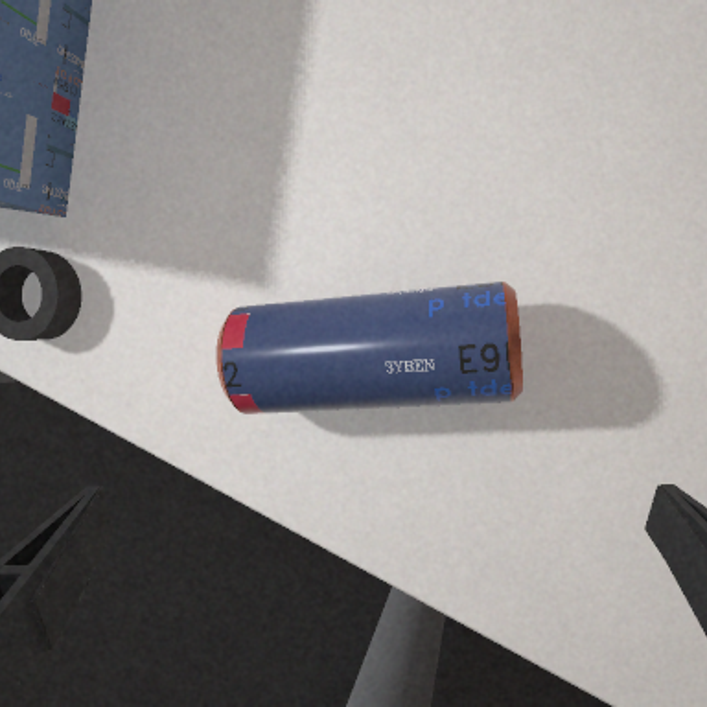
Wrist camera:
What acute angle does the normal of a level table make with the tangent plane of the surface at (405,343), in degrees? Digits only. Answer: 83
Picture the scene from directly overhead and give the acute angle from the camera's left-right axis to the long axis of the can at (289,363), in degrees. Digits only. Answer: 5
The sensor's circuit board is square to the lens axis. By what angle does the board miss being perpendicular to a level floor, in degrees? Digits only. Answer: 76
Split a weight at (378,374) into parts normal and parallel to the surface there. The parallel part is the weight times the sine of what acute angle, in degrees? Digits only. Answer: 21
